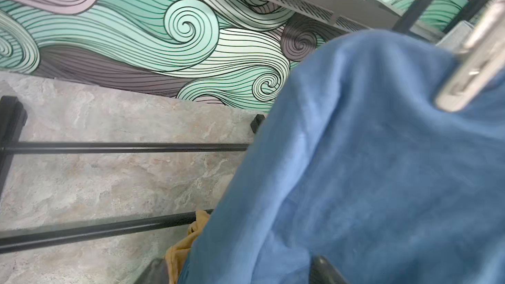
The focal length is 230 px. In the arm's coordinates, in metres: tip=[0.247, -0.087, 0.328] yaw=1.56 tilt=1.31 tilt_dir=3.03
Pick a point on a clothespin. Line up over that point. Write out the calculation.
Clothespin: pixel (498, 40)
Spot straight below the gripper: below the picture
Gap right in the picture ≈ 0.096 m
Gap up in the picture ≈ 0.073 m
Picture right, in the arm's axes = (cos(yaw), sin(yaw)) = (cos(1.56), sin(1.56)) = (0.011, 1.000)
Picture up, in the arm's axes = (-sin(yaw), cos(yaw)) = (-1.000, 0.011)
Move = gap right * picture right + gap up * picture up = 0.096 * (0.011, 1.000) + 0.073 * (-1.000, 0.011) = (-0.072, 0.097) m
Goal = tip + move = (0.247, -0.087) + (-0.072, 0.097) = (0.175, 0.010) m
Length of the move = sqrt((-0.072)^2 + 0.097^2) = 0.121 m
Lined up already (within 0.02 m)? 0.121 >= 0.02, so no
